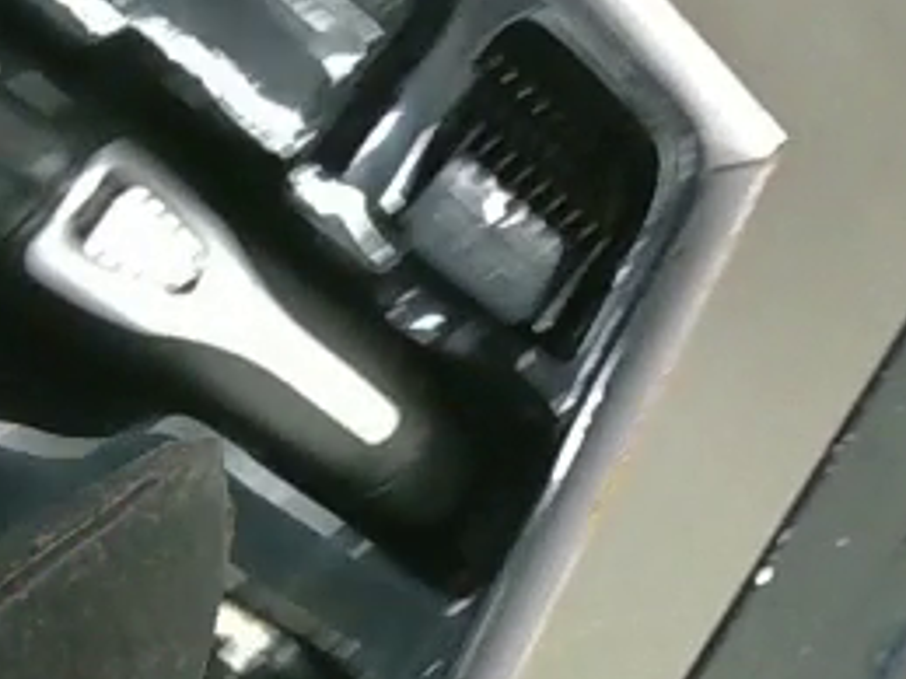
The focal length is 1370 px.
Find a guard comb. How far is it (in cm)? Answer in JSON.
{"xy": [519, 159], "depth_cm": 26.9}
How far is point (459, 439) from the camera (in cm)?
27.4
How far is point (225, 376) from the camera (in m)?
0.230
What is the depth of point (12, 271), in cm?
21.0
